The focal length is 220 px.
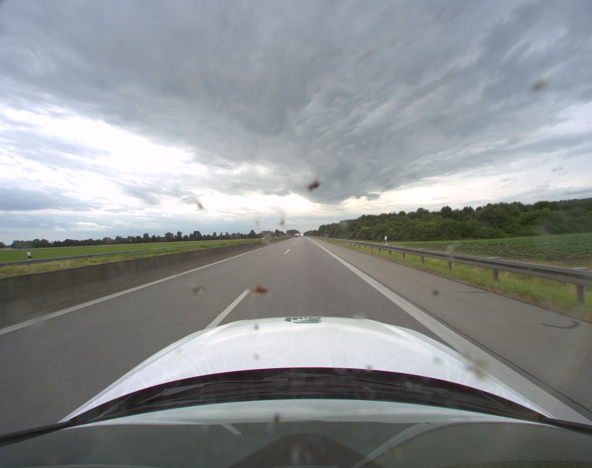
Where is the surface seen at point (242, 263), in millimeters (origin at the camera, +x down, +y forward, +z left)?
(1726, 12751, 3297)

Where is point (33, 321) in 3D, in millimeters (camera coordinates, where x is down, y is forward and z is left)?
(1661, 4193, 5050)

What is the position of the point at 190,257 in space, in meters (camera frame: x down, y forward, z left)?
(1.23, 11.12, 5.53)

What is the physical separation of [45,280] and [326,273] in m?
7.71

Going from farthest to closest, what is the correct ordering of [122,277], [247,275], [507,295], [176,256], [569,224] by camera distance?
[569,224] → [176,256] → [247,275] → [122,277] → [507,295]

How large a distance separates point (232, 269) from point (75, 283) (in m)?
5.40

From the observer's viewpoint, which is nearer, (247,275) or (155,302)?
(155,302)

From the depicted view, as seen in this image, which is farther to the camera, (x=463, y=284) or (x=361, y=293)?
(x=463, y=284)

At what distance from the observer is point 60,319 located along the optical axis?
14.2 feet

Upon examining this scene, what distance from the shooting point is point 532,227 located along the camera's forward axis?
222 ft

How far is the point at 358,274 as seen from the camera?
825 cm

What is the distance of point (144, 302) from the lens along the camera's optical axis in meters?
5.38

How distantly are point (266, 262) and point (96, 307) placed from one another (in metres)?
8.15

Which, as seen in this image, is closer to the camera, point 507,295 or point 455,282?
point 507,295

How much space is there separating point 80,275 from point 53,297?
0.80 metres

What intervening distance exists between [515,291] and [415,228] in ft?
225

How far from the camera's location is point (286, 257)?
15.2 meters

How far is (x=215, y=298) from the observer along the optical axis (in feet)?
18.1

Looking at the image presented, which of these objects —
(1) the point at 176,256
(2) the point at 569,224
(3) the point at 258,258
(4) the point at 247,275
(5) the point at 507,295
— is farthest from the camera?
(2) the point at 569,224

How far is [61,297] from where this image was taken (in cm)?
511

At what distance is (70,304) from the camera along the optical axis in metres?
5.22

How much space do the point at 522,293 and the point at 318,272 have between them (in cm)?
588

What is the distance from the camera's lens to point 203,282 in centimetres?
758
